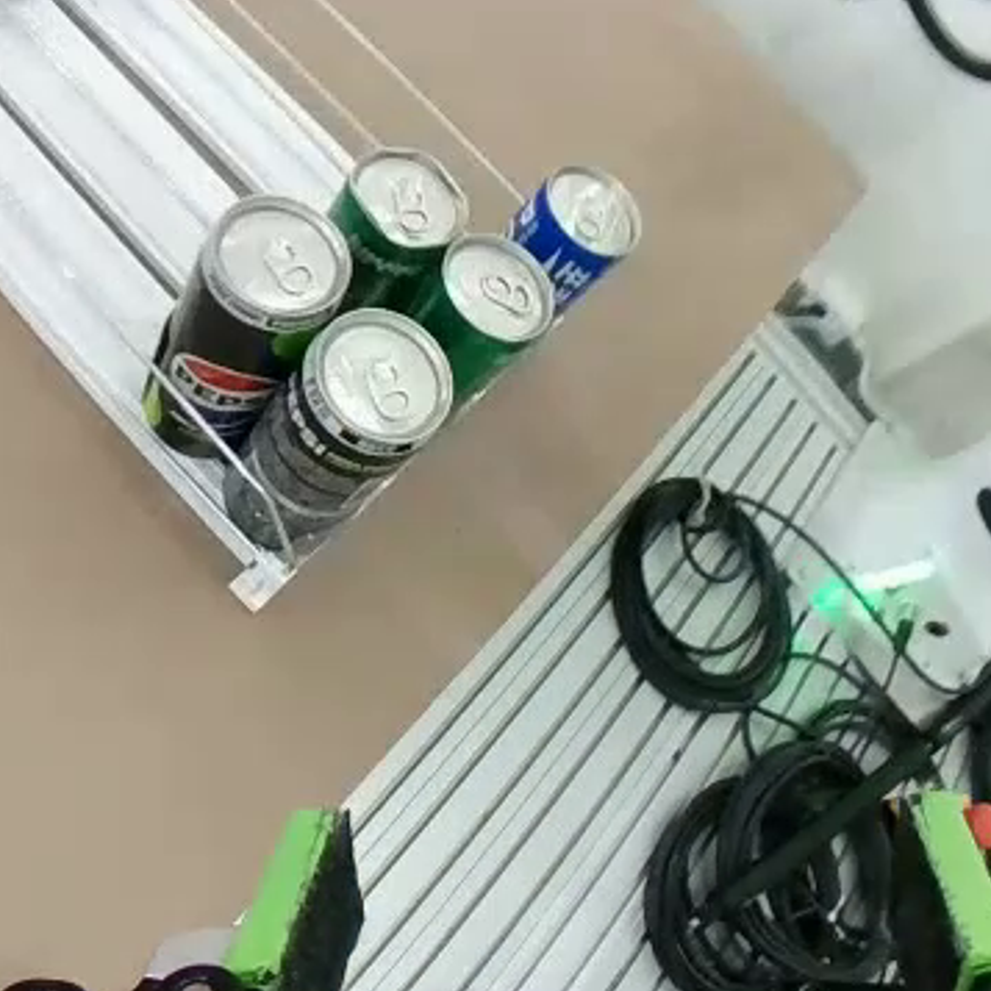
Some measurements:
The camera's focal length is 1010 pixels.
If the robot shifts sideways to the camera's left, does it go away from or toward the rack located at (70,109)? toward
Sorting detections by x ascending, would the rack located at (70,109) come before or after an object sitting exactly at the image centre? before
